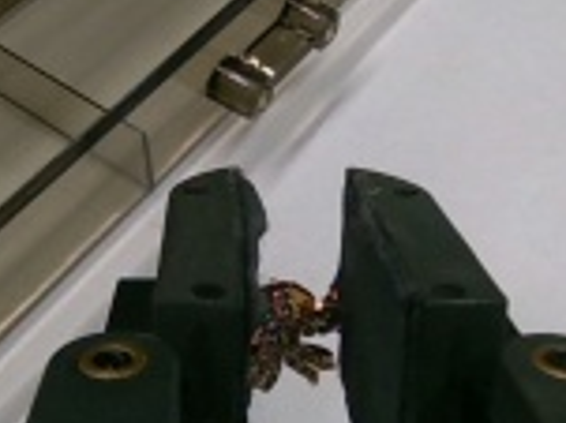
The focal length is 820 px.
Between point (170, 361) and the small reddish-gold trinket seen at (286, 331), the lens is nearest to point (170, 361).
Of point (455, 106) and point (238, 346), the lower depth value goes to point (238, 346).
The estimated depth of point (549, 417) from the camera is 66 mm.
